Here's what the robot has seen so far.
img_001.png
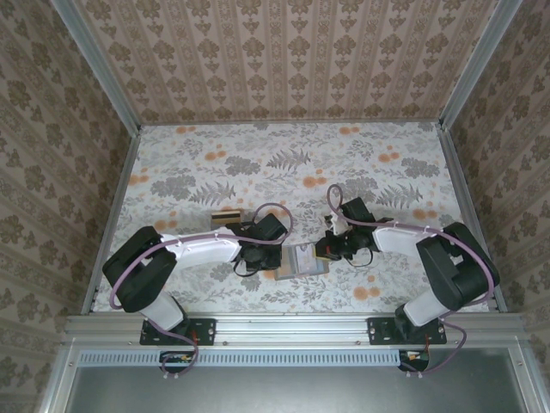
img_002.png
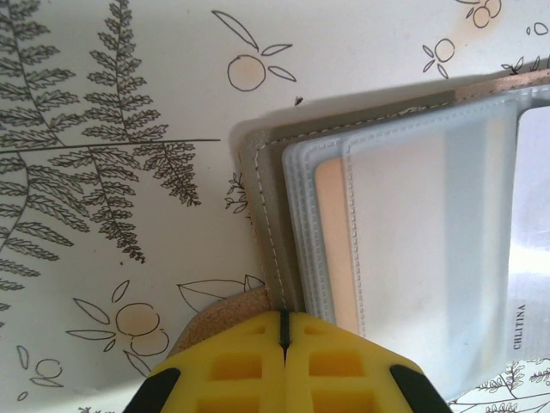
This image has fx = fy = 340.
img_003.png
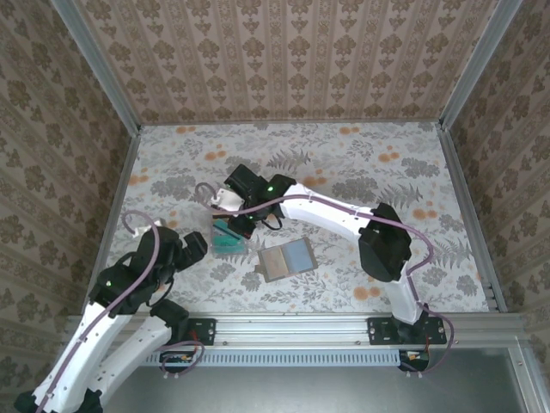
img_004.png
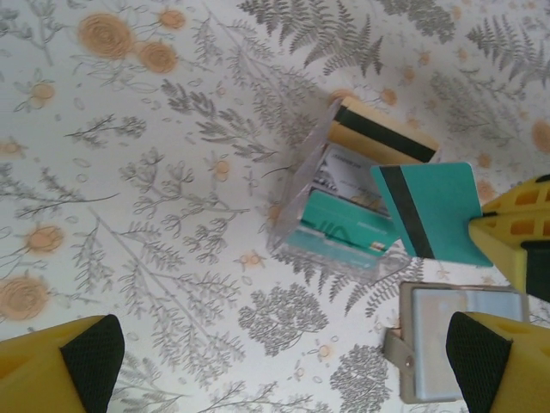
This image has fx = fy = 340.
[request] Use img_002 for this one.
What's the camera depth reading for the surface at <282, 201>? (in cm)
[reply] Somewhere near 8.2 cm.
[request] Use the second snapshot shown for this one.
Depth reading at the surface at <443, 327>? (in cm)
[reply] Its depth is about 10.3 cm.
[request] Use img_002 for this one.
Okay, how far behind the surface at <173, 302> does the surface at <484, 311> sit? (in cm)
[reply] About 2.1 cm further away.
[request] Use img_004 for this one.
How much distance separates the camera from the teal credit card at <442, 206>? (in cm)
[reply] Estimated at 19.0 cm.
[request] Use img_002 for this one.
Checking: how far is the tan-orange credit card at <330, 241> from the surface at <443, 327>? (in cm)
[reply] Straight line: 5.1 cm.
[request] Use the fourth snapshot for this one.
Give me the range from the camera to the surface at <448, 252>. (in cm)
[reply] Its depth is about 21.3 cm.
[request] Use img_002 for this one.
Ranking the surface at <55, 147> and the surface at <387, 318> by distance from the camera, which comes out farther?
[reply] the surface at <387, 318>
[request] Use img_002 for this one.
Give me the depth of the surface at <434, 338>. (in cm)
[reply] The camera is 10.3 cm from the surface at <434, 338>.
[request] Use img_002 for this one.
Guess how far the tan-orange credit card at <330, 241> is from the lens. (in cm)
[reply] Close to 8.5 cm.
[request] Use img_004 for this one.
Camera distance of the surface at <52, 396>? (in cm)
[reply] I'd say 6.8 cm.
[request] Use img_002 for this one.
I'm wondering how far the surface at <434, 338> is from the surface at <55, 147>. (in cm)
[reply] My estimate is 11.4 cm.
